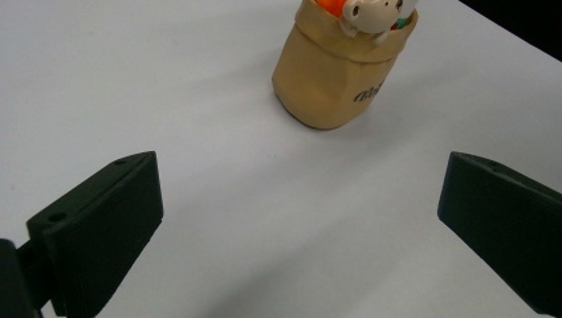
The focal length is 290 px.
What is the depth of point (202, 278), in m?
0.141
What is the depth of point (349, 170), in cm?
19.8
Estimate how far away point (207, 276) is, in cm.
14.2
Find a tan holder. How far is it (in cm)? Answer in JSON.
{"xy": [333, 69], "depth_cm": 17.4}
